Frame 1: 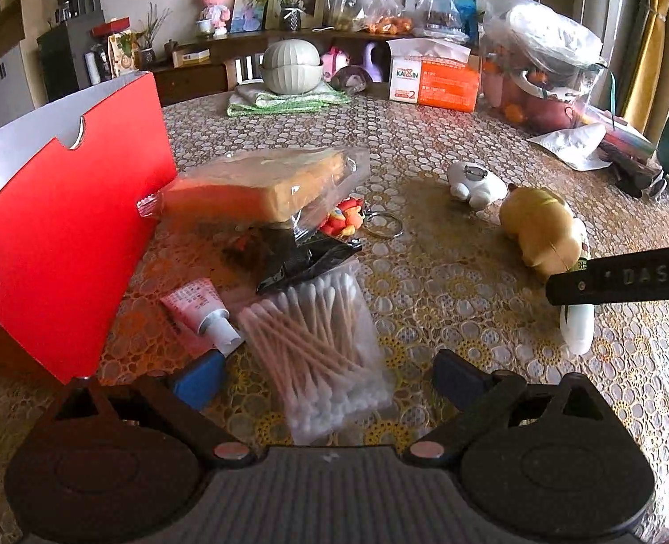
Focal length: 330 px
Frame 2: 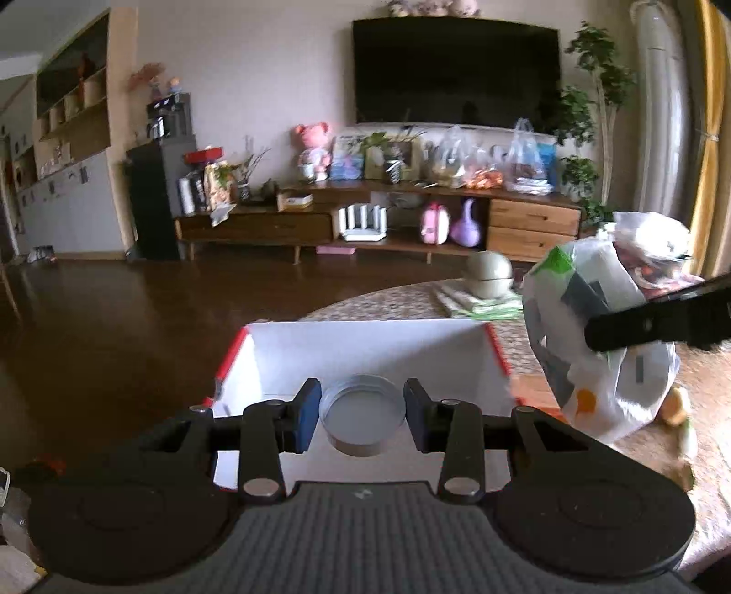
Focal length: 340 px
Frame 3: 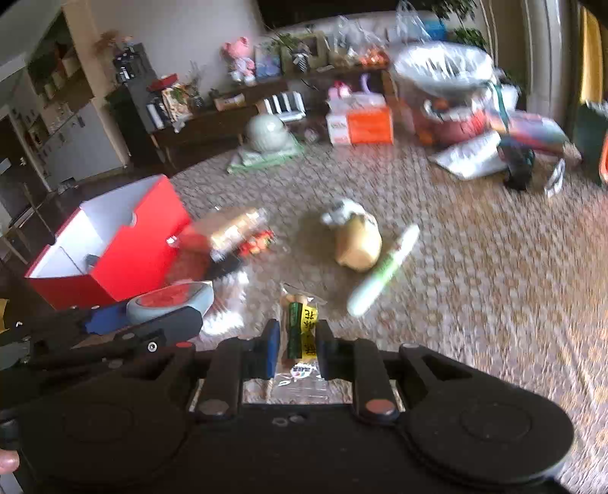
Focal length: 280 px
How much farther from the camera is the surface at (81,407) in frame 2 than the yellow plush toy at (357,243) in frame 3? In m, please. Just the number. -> 0.749
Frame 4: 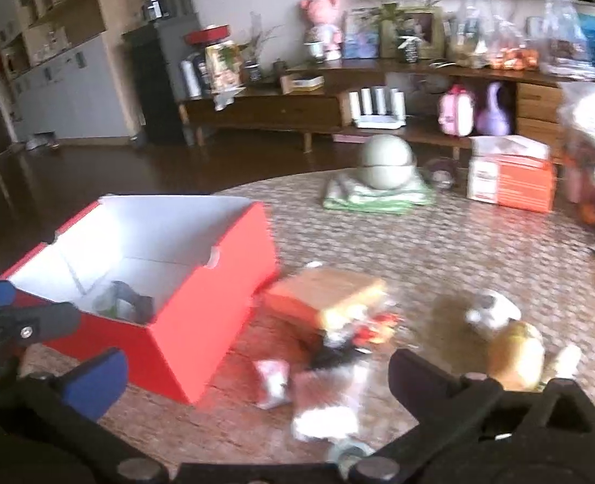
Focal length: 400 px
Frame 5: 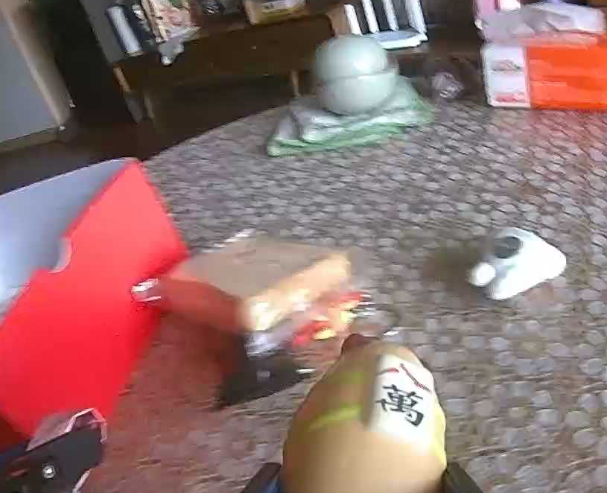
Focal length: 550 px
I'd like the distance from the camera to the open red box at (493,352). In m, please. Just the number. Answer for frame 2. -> 0.324
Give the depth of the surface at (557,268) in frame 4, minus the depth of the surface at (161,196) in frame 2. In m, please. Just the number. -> -1.560
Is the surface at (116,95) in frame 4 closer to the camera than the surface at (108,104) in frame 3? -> Nope.
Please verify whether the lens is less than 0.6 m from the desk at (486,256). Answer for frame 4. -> Yep.
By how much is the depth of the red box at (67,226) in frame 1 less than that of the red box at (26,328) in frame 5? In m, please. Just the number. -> 0.166
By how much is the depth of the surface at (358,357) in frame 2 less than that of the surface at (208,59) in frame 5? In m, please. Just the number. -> 1.754
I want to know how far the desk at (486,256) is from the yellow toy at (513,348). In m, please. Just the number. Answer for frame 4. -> 0.199
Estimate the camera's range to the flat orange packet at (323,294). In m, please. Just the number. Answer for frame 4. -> 0.389
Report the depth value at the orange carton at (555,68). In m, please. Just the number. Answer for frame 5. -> 0.457
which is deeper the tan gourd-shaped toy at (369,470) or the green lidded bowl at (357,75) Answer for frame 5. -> green lidded bowl
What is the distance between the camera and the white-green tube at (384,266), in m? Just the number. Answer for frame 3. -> 0.280
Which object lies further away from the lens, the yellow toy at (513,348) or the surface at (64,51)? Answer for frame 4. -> surface at (64,51)
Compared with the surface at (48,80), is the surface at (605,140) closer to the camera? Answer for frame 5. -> Yep.
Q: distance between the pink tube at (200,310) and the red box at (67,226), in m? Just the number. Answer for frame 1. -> 0.083
